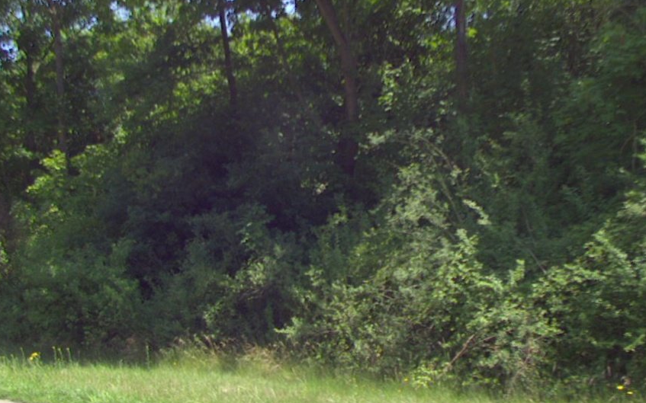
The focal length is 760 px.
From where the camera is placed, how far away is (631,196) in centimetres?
1078

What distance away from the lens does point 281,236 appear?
1454 cm

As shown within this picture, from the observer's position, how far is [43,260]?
16022 millimetres

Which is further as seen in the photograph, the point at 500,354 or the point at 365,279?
the point at 365,279

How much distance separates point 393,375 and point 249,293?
323 centimetres

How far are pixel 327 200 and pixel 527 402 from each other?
7.16 meters

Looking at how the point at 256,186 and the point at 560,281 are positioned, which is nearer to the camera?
the point at 560,281

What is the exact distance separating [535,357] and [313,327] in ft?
11.3

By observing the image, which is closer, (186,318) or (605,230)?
(605,230)

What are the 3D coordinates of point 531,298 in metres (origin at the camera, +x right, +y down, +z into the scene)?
(2.58, 1.20, 9.89)

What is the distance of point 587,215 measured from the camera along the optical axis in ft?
39.8

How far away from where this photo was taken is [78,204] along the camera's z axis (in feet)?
60.6

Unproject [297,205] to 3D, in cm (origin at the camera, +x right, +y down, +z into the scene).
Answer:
(-53, 8, 1512)

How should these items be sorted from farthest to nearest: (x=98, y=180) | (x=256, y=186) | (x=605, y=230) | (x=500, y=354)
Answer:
1. (x=98, y=180)
2. (x=256, y=186)
3. (x=605, y=230)
4. (x=500, y=354)

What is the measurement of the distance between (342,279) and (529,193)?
292 centimetres

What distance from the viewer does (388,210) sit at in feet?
43.3

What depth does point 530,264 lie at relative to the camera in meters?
10.6

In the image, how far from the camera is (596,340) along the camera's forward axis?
9.42 m

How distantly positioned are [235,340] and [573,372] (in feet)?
18.9

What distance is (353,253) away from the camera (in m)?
12.3

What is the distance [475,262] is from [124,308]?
21.3 feet

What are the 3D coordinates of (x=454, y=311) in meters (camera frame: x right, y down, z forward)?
(1.78, 1.48, 10.60)

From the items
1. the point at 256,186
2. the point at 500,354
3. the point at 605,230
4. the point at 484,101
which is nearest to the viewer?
the point at 500,354
